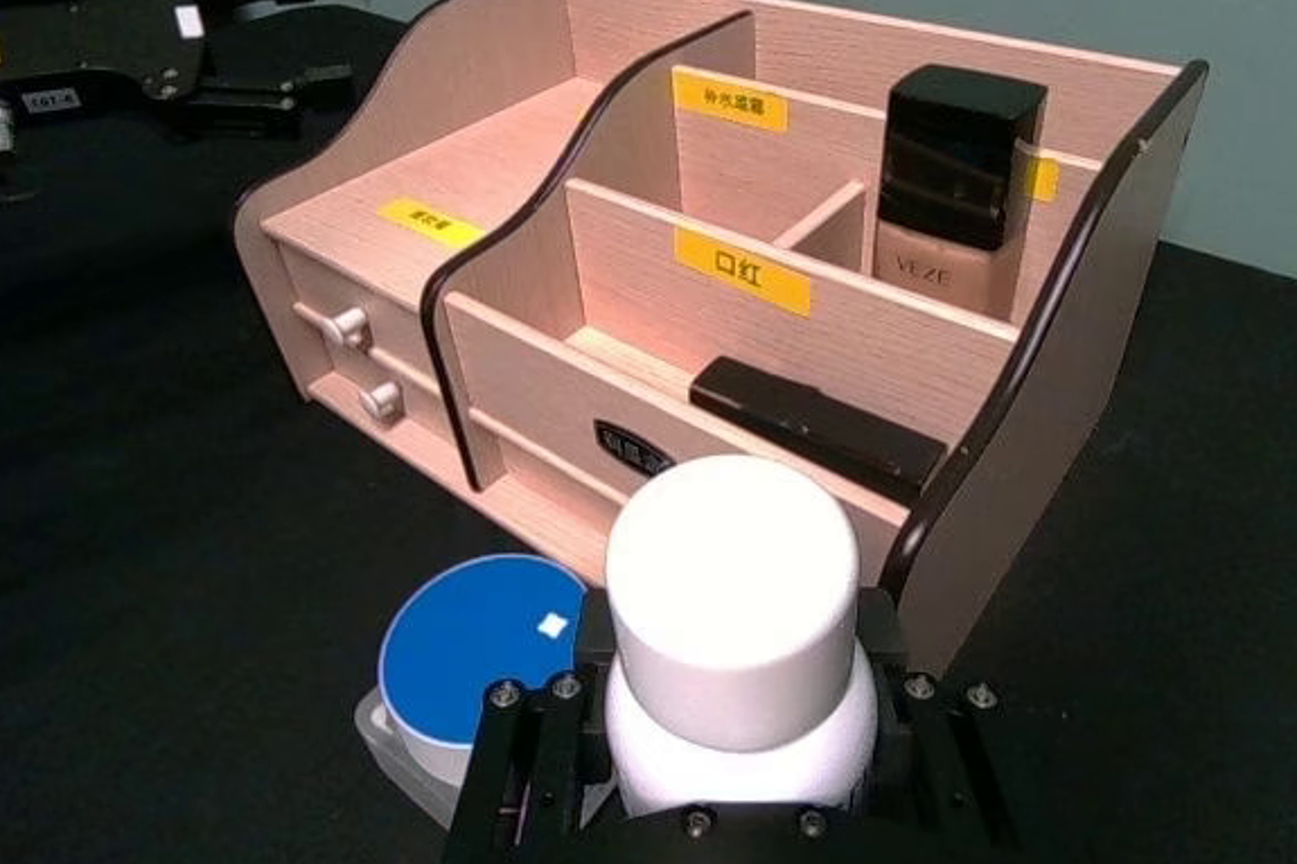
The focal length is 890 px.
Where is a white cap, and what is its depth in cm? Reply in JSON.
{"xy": [734, 551], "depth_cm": 12.3}
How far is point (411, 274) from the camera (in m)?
0.299
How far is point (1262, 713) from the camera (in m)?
0.246
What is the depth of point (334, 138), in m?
0.348
